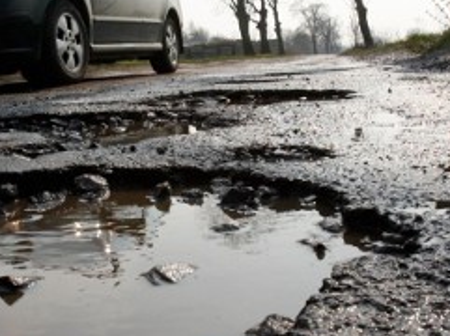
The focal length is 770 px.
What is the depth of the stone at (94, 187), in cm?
249.2
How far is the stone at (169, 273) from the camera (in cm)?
159.7
